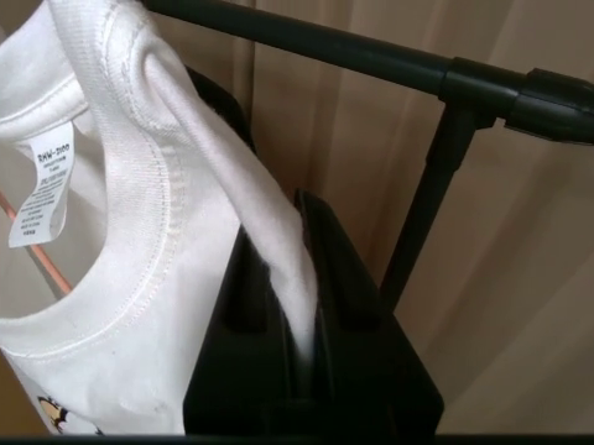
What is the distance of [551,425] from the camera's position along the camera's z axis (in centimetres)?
92.9

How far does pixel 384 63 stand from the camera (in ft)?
0.853

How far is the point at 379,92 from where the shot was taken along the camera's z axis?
2.194 ft

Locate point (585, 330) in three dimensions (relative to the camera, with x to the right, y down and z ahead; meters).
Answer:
(0.506, 0.191, 0.754)

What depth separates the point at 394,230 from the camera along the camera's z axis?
83.3cm

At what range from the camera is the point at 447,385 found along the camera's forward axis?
1.025 meters

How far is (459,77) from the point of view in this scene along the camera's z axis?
242 mm

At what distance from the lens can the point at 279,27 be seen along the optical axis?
276mm

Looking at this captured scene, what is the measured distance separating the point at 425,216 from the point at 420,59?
0.112m

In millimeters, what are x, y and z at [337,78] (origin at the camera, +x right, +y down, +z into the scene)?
(67, -245, 687)

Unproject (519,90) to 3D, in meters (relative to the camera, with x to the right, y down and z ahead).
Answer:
(0.120, -0.072, 0.230)

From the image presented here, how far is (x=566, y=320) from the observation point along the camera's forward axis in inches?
29.89

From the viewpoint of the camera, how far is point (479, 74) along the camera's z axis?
0.239 m
